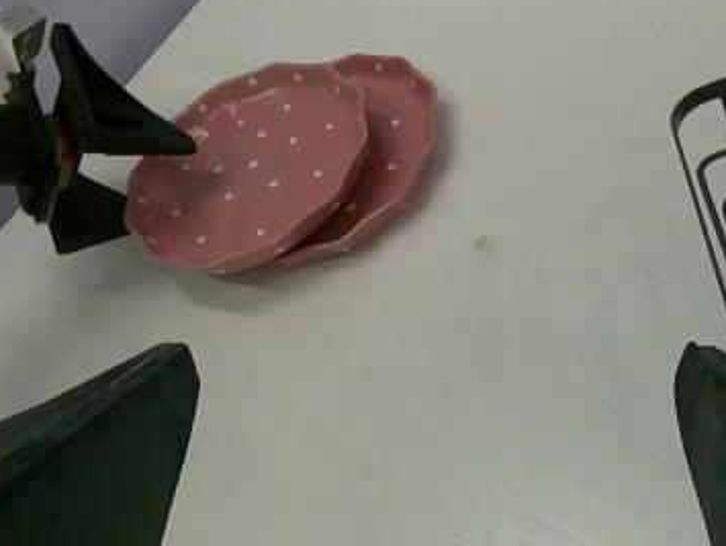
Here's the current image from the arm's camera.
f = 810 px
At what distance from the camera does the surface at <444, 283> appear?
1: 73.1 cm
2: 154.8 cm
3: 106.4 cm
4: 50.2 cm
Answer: 4
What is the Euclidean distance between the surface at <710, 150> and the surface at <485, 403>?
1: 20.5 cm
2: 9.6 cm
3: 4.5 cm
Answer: 1
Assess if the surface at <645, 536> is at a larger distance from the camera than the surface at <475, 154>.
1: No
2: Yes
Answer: 1
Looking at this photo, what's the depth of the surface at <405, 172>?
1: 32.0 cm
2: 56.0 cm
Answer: 2
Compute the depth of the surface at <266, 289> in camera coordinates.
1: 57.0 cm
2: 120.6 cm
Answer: 1
